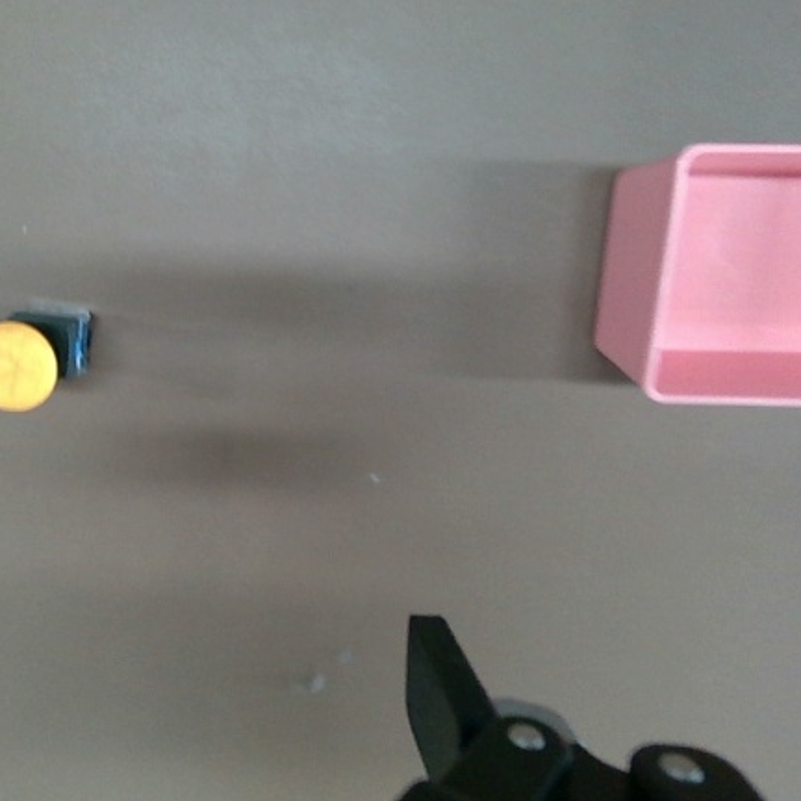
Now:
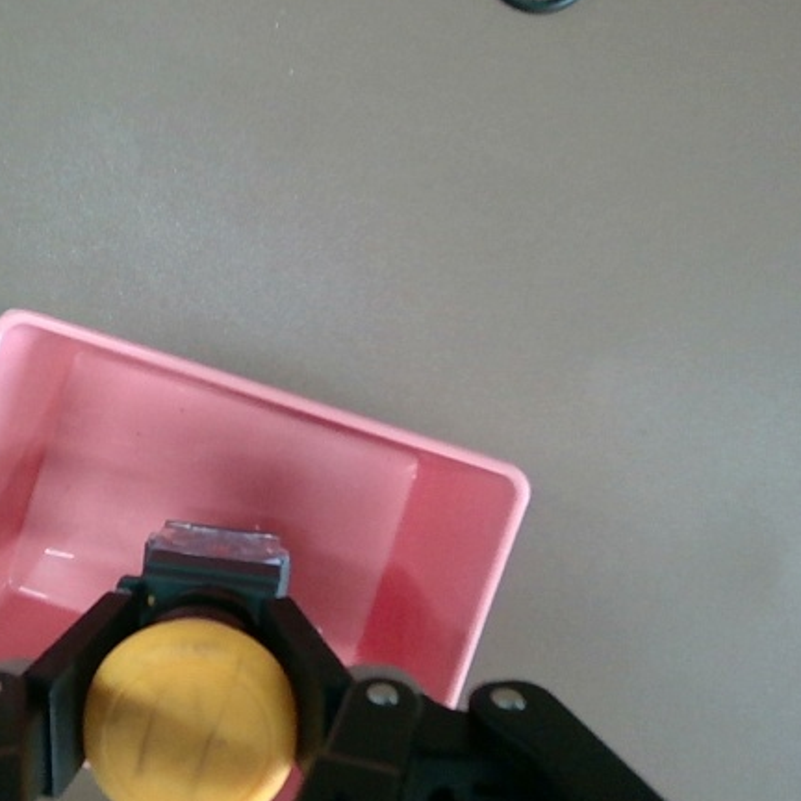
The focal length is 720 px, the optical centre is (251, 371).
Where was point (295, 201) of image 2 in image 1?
[755, 22]
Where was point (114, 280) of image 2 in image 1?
[634, 121]
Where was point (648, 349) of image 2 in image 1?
out of view
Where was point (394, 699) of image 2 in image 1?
on the gripper
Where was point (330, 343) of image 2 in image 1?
[795, 118]
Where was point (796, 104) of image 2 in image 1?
out of view
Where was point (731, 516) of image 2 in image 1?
out of view
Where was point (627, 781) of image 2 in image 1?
on the gripper
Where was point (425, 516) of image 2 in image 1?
out of view
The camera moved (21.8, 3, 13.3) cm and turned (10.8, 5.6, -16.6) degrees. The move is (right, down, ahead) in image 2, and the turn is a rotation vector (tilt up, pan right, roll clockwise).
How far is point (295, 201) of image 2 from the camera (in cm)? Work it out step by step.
In image 1: (755, 22)
Lens distortion: small
Without the rotation = (755, 22) rotated by (-10.8, -5.6, 16.6) degrees = (686, 319)
Parallax in x = 686 - 295 = 391 px
Pixels from centre = 686 - 251 = 435 px
Depth = (focal length * move right - pixels from centre * move ahead) / parallax = (720 * 21.8 - 435 * 13.3) / 391 = (15696 - 5785.5) / 391 = 9910.5 / 391 = 25.3 cm
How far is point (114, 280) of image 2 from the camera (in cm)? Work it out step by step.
In image 1: (634, 121)
Lens distortion: small
Without the rotation = (634, 121) rotated by (-10.8, -5.6, 16.6) degrees = (570, 371)
Parallax in x = 570 - 114 = 456 px
Pixels from centre = 570 - 251 = 319 px
Depth = (focal length * move right - pixels from centre * move ahead) / parallax = (720 * 21.8 - 319 * 13.3) / 456 = (15696 - 4242.7) / 456 = 11453.3 / 456 = 25.1 cm
